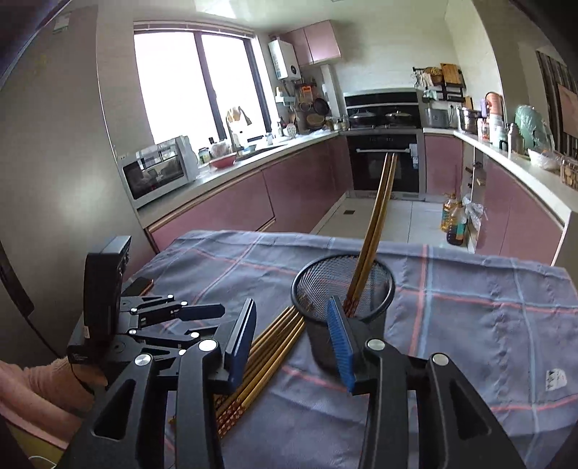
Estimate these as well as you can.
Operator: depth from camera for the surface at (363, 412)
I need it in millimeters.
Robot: Roughly 147 mm from the viewpoint.
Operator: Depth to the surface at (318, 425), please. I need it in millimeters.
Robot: Looks like 147 mm.
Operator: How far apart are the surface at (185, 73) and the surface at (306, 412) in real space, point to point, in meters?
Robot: Just about 2.027 m.
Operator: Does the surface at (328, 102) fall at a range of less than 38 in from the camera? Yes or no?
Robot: No
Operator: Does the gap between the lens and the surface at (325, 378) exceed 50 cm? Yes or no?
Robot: No
